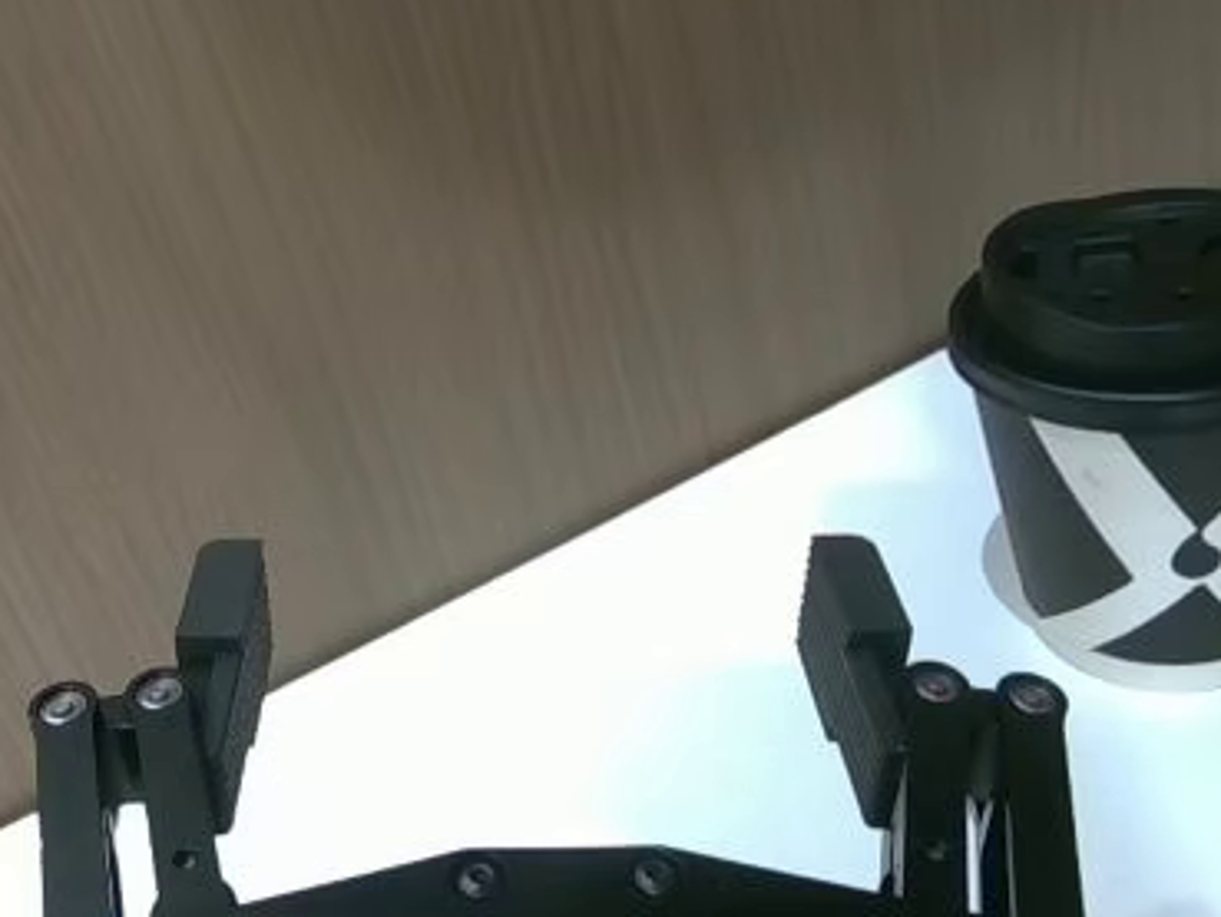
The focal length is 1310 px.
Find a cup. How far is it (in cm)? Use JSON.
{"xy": [1159, 342], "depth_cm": 27.8}
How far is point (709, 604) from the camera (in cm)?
40.5
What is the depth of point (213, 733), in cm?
15.8
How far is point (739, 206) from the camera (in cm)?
44.7
